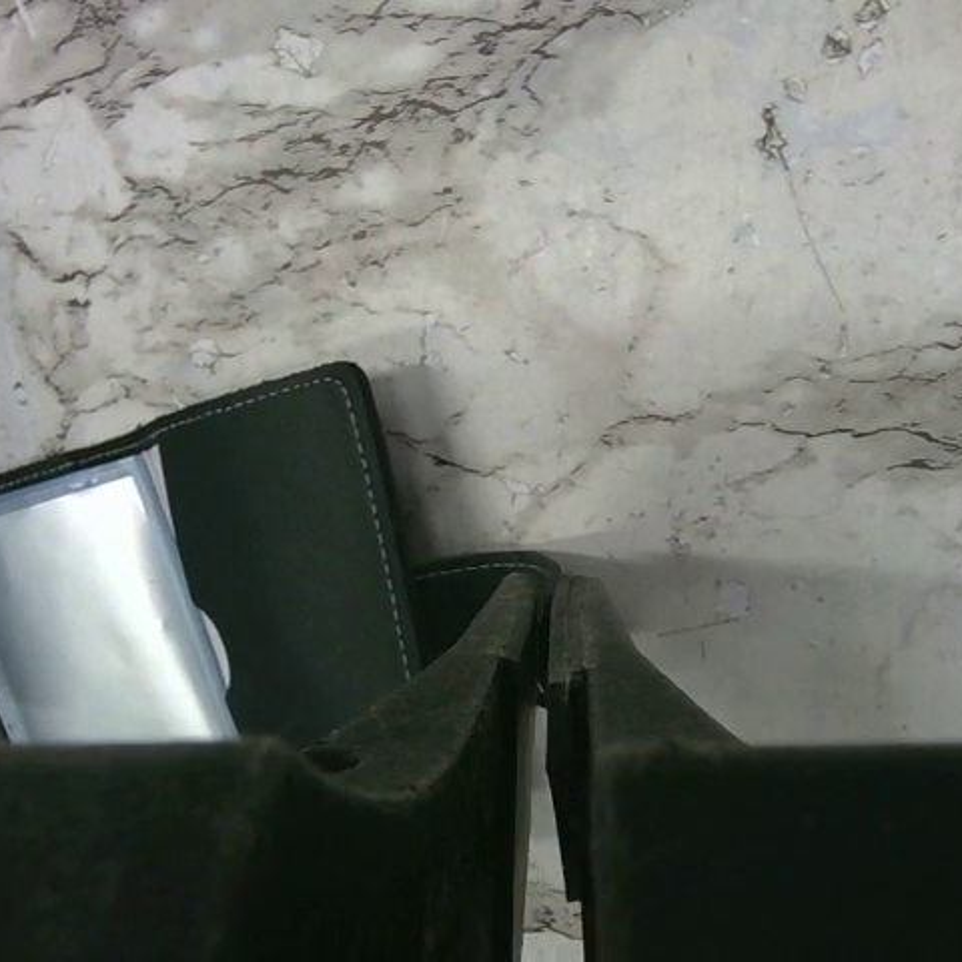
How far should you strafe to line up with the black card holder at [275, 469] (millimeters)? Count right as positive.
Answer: -55
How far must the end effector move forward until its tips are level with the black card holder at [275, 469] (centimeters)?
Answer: 3.2
